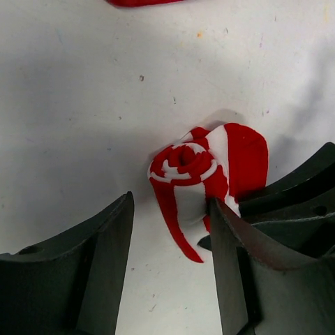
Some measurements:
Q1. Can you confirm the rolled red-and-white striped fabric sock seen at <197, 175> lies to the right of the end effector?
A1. yes

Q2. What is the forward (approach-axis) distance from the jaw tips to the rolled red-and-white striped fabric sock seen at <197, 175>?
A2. 0.4 inches

